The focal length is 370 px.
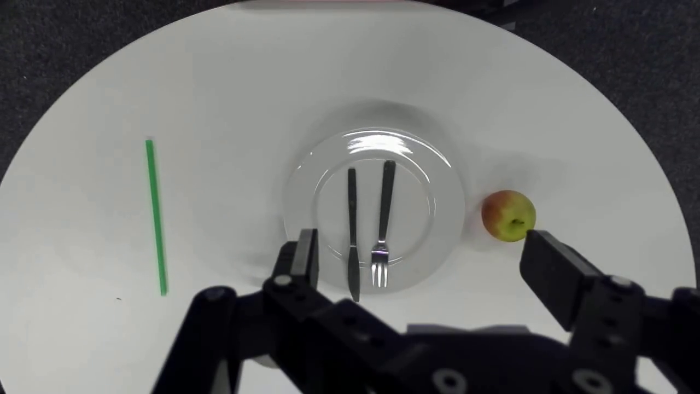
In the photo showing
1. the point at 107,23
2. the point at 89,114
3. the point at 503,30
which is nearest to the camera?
the point at 503,30

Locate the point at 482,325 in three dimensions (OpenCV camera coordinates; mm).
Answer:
(219, 205, 596)

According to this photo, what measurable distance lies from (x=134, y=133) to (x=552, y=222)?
1.987 feet

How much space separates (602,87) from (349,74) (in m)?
1.057

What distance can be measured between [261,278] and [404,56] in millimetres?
387

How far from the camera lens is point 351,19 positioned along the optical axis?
0.468 m

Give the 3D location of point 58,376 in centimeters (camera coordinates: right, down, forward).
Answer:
(-50.4, 31.7, 66.2)

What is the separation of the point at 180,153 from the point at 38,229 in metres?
0.264

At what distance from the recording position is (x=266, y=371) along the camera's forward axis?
0.644m

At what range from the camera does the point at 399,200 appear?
1.735ft

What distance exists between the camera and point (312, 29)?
473mm

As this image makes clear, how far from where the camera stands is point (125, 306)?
0.612m

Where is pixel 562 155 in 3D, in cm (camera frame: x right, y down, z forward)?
(30.0, -5.7, 51.5)

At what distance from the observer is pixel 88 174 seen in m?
0.541

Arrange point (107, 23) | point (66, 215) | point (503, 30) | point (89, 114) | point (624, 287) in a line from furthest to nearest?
point (107, 23) > point (66, 215) > point (89, 114) > point (503, 30) > point (624, 287)

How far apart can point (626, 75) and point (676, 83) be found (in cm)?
16.0

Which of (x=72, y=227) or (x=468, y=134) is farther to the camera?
(x=72, y=227)

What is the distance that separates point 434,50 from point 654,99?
1.107 metres

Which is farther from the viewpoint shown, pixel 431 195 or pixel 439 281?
pixel 439 281

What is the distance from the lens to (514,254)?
0.558 m

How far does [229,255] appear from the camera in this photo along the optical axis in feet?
1.889

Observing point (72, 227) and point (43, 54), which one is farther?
point (43, 54)

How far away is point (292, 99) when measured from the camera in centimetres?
50.0
